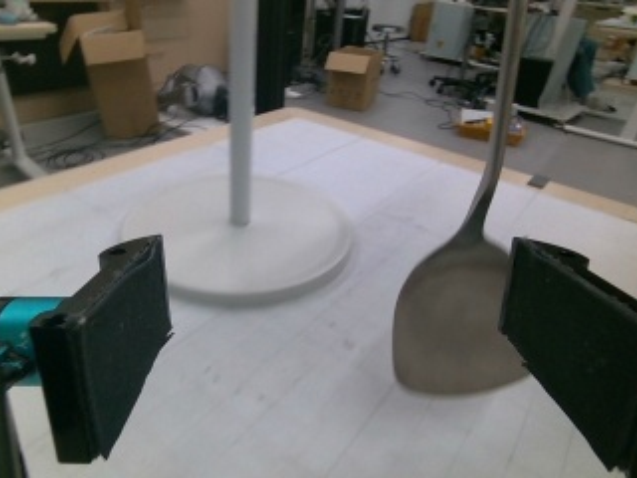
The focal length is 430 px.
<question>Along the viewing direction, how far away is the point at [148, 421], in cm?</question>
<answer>It's about 23.4 cm away.</answer>
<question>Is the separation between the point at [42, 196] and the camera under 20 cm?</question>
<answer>Nope.</answer>
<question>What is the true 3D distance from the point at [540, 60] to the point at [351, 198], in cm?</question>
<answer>~356.7 cm</answer>
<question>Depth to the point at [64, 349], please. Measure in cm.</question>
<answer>About 6.1 cm.</answer>
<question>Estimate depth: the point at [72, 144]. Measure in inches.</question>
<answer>About 85.0 in from the camera.</answer>
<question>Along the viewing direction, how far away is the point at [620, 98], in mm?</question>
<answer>It's 4077 mm away.</answer>
